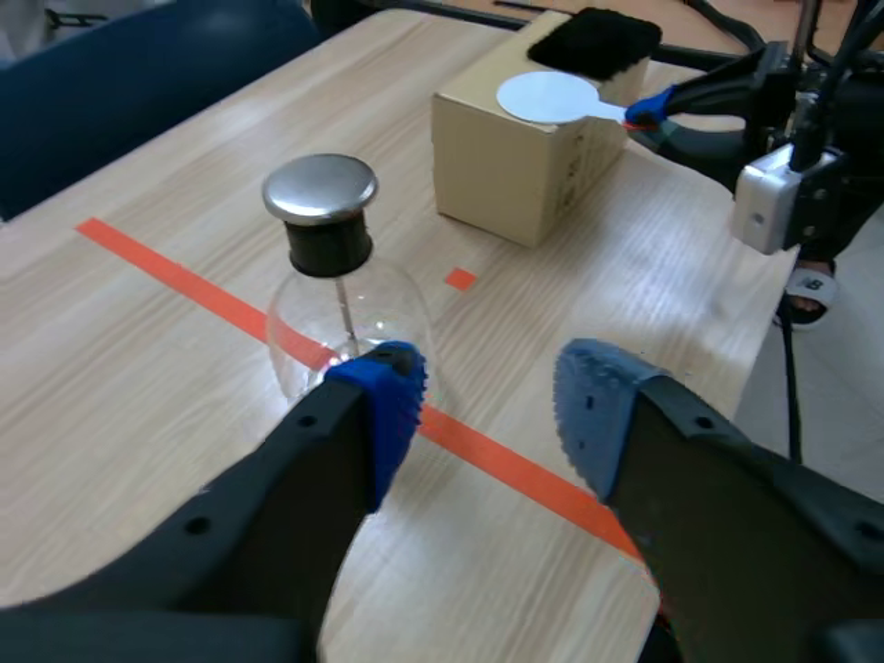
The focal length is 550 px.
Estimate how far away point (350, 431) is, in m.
0.103
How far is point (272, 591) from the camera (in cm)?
7.9
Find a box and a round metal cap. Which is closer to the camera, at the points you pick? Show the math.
Box: pixel (511, 176), depth ≈ 39.5 cm
Round metal cap: pixel (318, 189), depth ≈ 23.2 cm
Depths: 23.2 < 39.5
Closer to the camera: round metal cap
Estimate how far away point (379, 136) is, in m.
0.542
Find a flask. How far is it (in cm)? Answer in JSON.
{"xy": [346, 300], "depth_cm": 26.1}
